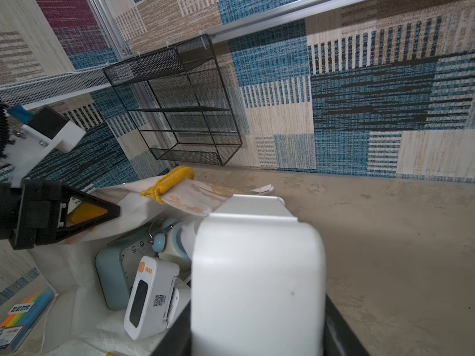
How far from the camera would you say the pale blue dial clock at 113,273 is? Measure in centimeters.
That's 32.7 cm.
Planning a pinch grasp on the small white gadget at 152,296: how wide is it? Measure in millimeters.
roughly 63 mm
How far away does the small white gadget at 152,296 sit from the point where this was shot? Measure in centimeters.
Close to 29.7 cm.
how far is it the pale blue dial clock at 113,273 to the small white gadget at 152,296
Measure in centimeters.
The distance is about 8.5 cm.
